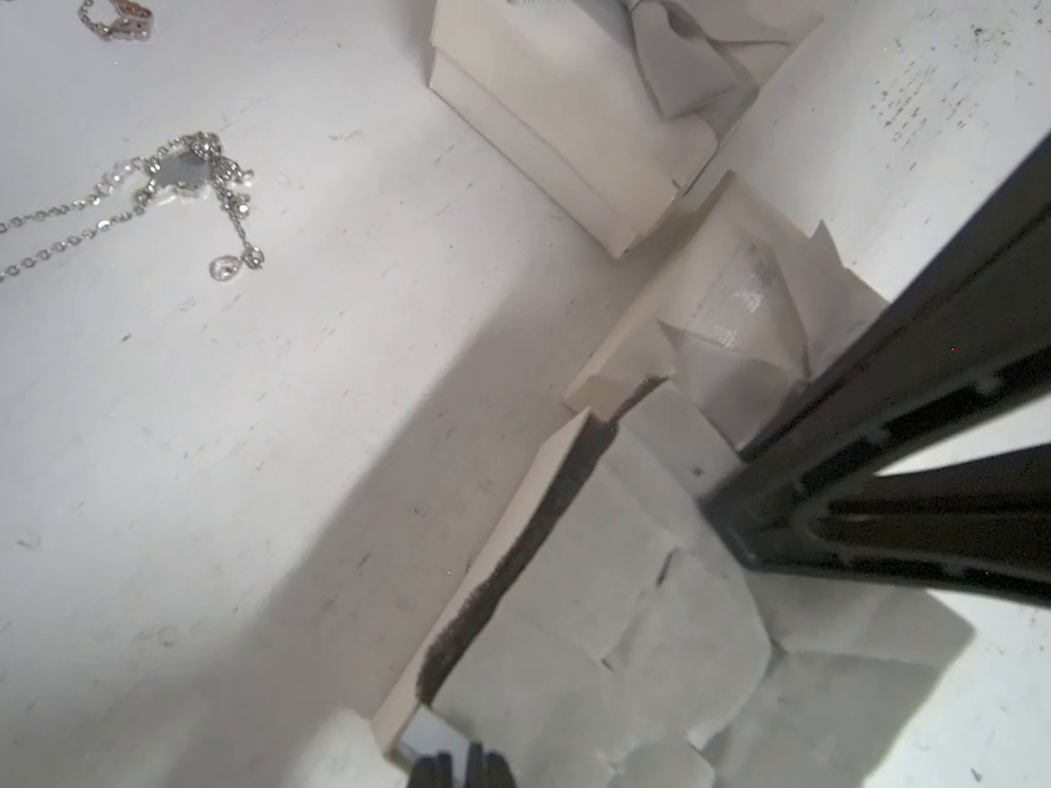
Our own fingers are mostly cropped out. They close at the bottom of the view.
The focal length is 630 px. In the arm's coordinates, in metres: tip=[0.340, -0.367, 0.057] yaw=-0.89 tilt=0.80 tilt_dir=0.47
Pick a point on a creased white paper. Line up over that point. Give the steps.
Creased white paper: pixel (631, 654)
Going straight down, the gripper lands at: (415, 742)
Gap right in the image ≈ 0.029 m
Gap up in the image ≈ 0.017 m
Image right, in the arm's axes = (cos(yaw), sin(yaw)) = (cos(-0.89), sin(-0.89)) = (0.629, -0.777)
Image up, in the arm's axes = (-sin(yaw), cos(yaw)) = (0.777, 0.629)
Move = gap right × image right + gap up × image up = 0.029 × (0.629, -0.777) + 0.017 × (0.777, 0.629) = (0.031, -0.012) m
Target = tip + move = (0.340, -0.367) + (0.031, -0.012) = (0.371, -0.379) m
Length of the move = √(0.031² + (-0.012)²) = 0.033 m
Lined up already (within 0.02 m)? 0.033 ≥ 0.02, so no
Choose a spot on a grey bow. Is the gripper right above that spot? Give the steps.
Grey bow: pixel (682, 60)
Going straight down, the gripper lands at: (415, 742)
Gap right in the image ≈ 0.051 m
Gap up in the image ≈ 0.135 m
Image right, in the arm's axes = (cos(yaw), sin(yaw)) = (cos(-0.89), sin(-0.89)) = (0.629, -0.777)
Image up, in the arm's axes = (-sin(yaw), cos(yaw)) = (0.777, 0.629)
Move = gap right × image right + gap up × image up = 0.051 × (0.629, -0.777) + 0.135 × (0.777, 0.629) = (0.137, 0.045) m
Target = tip + move = (0.340, -0.367) + (0.137, 0.045) = (0.477, -0.322) m
Length of the move = √(0.137² + 0.045²) = 0.144 m
Lined up (within 0.02 m)? 0.144 ≥ 0.02, so no
